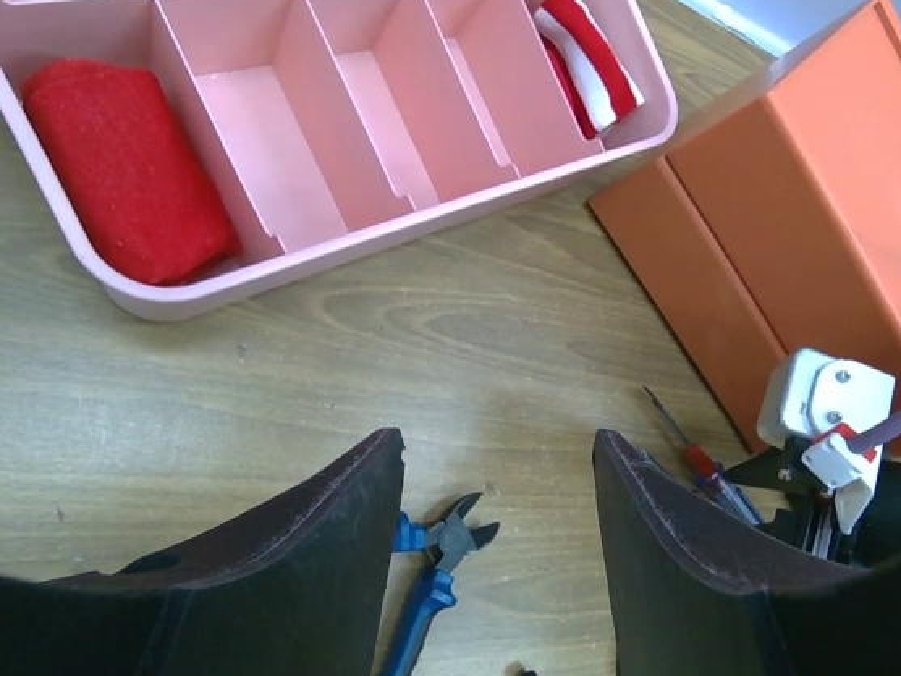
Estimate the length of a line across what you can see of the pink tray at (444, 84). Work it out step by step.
Physical size ~ 28.4 cm
Opposite edges: (18, 143), (660, 143)
Apparent size = 660 - 18 = 642 px
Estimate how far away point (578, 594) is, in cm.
37.7
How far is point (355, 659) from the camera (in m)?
0.107
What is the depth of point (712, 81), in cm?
51.8
